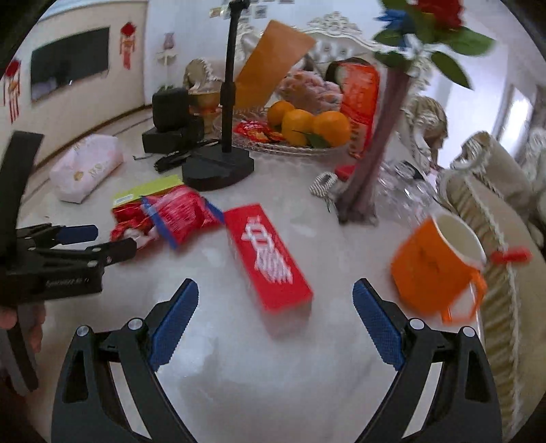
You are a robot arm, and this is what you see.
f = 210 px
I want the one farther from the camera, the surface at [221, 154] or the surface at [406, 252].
surface at [221, 154]
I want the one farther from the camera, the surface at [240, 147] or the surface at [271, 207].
surface at [240, 147]
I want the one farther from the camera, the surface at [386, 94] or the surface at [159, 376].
surface at [386, 94]
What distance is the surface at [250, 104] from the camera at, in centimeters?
46.5
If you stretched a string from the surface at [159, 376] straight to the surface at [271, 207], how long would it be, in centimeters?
22.3
